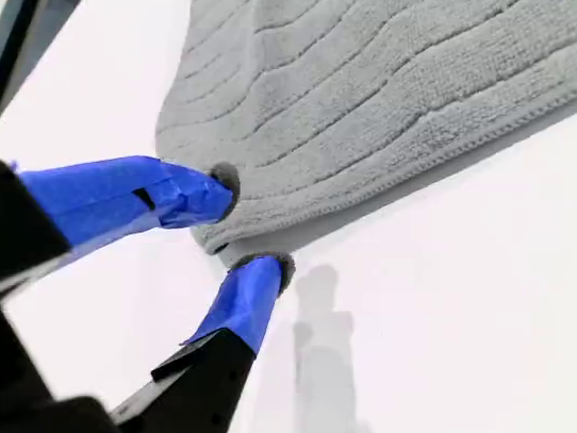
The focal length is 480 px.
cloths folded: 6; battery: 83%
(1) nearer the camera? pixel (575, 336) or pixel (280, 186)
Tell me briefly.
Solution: That would be pixel (575, 336).
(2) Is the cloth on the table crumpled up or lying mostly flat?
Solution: Lying mostly flat
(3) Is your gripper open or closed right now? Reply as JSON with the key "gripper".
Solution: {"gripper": "open"}
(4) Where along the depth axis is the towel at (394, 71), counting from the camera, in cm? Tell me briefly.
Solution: Maybe 17 cm.
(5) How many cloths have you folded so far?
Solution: I have folded 6 cloths so far.
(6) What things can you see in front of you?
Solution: I can see a grey striped cloth on a white surface and my two gripper fingers wrapped in blue tape with dark grey tips.
